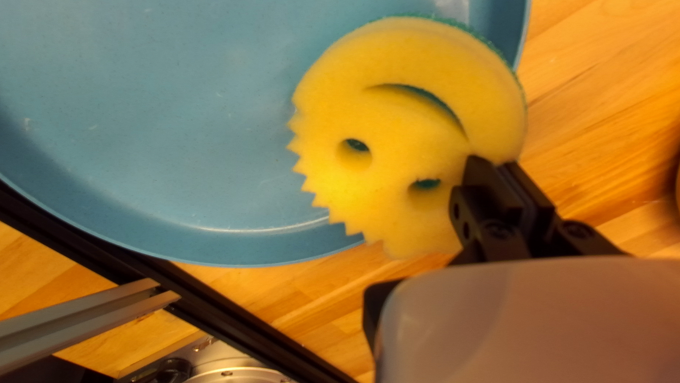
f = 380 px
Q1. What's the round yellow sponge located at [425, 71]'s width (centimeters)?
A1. 7

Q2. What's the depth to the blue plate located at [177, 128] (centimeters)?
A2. 20

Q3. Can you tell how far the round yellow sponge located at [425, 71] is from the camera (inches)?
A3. 5

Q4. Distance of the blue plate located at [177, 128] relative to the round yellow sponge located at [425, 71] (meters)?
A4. 0.13

